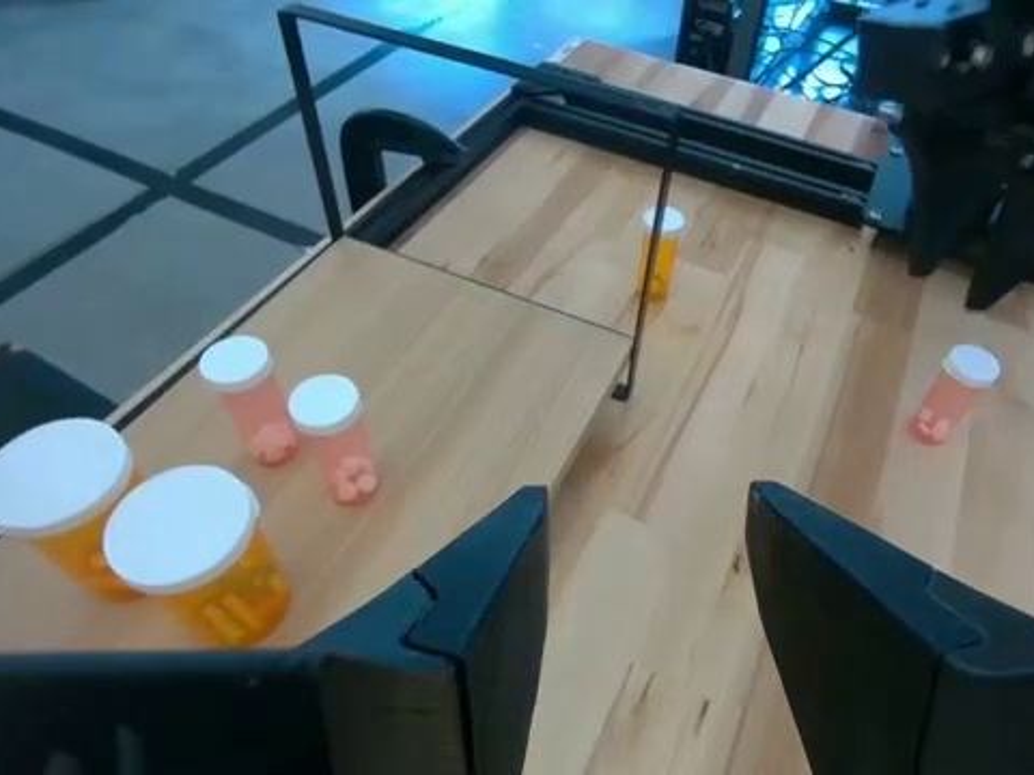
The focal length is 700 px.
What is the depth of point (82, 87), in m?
2.207
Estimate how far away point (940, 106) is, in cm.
27.5
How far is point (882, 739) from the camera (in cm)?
6.7
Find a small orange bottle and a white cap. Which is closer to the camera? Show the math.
Small orange bottle: pixel (972, 369), depth ≈ 37.2 cm
White cap: pixel (57, 474), depth ≈ 23.6 cm
Depths: 23.6 < 37.2
Closer: white cap
